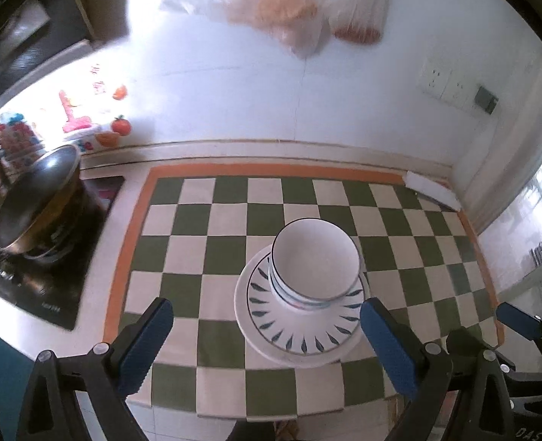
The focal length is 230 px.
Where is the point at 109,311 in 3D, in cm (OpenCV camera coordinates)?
(-28.7, 15.9, 31.8)

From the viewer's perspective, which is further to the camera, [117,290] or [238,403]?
[117,290]

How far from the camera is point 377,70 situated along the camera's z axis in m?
0.39

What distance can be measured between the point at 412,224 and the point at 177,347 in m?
0.55

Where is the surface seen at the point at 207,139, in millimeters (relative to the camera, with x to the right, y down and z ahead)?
(-156, -201, 539)

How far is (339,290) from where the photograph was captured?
0.846ft

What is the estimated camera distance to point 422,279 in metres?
0.40

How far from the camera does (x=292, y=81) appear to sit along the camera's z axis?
1.390ft

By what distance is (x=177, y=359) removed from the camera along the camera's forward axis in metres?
0.29

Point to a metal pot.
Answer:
(32,201)

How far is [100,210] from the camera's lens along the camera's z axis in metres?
0.44

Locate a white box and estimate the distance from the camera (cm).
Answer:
[431,190], 54.3 cm

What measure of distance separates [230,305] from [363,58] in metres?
0.54

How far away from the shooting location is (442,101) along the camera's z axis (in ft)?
1.36

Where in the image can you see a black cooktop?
(44, 273)

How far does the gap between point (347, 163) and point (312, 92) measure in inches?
8.70

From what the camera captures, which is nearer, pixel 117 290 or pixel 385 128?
pixel 117 290

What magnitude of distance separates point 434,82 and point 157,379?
0.81 m

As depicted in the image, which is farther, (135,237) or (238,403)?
(135,237)

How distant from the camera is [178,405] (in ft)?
0.80
